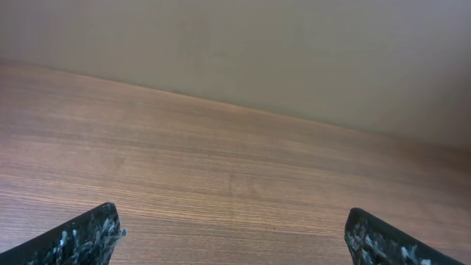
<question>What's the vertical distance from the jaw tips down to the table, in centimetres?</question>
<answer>17.1</answer>
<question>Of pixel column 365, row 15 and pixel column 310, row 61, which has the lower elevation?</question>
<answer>pixel column 310, row 61</answer>
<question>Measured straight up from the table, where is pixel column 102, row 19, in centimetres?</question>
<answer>13.0</answer>
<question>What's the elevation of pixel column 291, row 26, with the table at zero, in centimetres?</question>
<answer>21.5</answer>
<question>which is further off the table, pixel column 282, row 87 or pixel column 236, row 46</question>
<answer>pixel column 236, row 46</answer>
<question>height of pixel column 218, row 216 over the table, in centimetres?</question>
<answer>0.0</answer>
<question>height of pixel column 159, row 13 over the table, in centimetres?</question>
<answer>17.0</answer>
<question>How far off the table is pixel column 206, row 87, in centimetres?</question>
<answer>2.6</answer>
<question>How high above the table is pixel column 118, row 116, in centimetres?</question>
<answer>0.0</answer>
